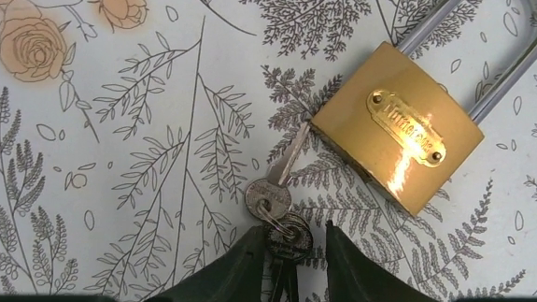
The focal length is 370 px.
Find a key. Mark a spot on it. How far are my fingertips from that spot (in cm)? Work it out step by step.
Where the fingertips would meet: pixel (294, 234), depth ≈ 14.9 cm
Key: pixel (289, 246), depth ≈ 15.3 cm
Forward = object depth − fingertip depth = 15.3 − 14.9 = 0.4 cm
Right of the fingertips ≈ -0.2 cm
Down from the fingertips ≈ 0.5 cm
Total distance = √(forward² + right² + down²) = √(0.4² + (-0.2)² + 0.5²) = 0.7 cm
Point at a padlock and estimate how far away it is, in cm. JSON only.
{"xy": [392, 122], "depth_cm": 14.2}
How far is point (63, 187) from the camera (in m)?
0.148
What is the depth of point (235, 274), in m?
0.094
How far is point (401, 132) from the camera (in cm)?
14.2
